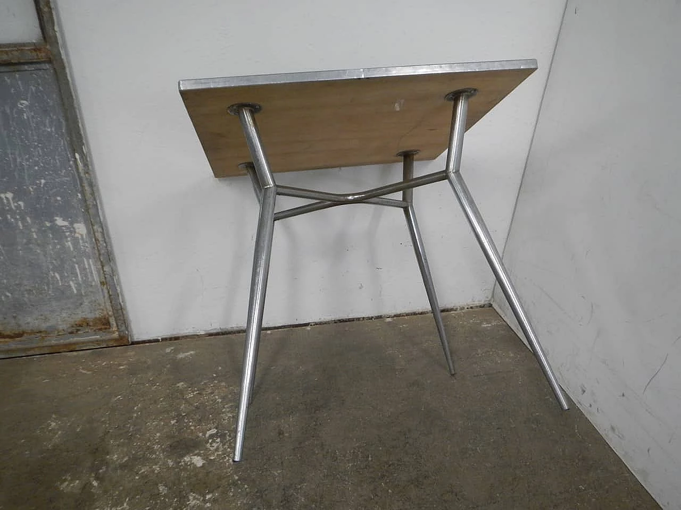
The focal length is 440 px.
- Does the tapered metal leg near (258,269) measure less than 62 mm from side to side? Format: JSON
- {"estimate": true}
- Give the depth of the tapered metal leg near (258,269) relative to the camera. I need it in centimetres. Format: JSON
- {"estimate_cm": 99.2}
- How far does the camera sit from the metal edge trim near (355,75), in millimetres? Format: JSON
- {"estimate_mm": 774}
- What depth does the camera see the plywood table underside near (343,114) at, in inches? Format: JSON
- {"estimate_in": 37.5}
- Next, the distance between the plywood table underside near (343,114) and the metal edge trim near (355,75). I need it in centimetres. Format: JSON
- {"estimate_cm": 18.1}
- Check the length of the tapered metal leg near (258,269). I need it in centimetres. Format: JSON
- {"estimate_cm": 78.3}
